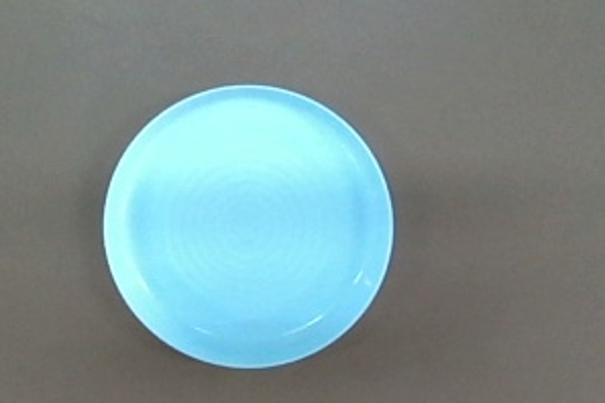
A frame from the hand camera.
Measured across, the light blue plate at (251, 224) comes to 0.19m.
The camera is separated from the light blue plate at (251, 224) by 0.52m.
